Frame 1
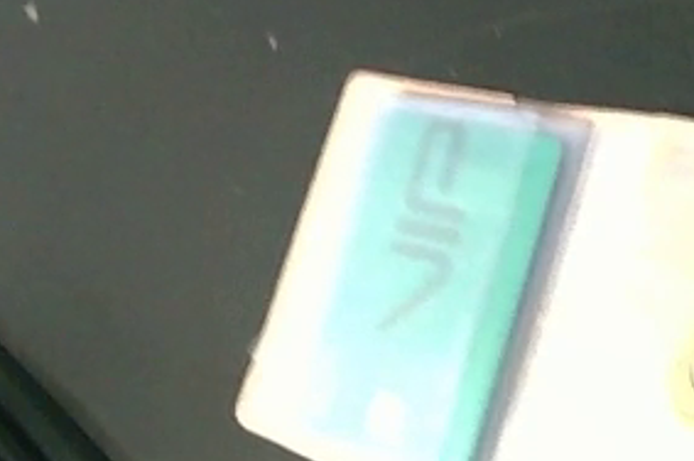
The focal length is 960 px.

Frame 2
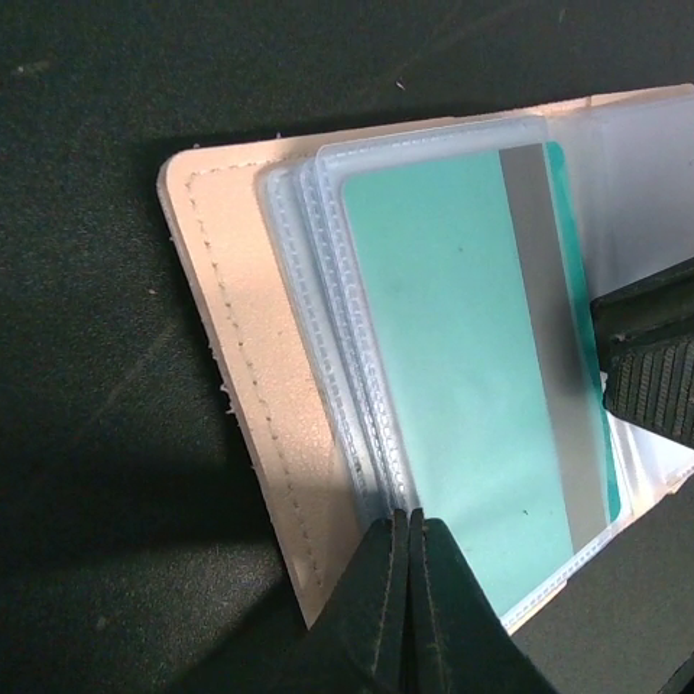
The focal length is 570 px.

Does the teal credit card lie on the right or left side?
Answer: Right
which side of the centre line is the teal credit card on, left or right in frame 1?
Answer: Right
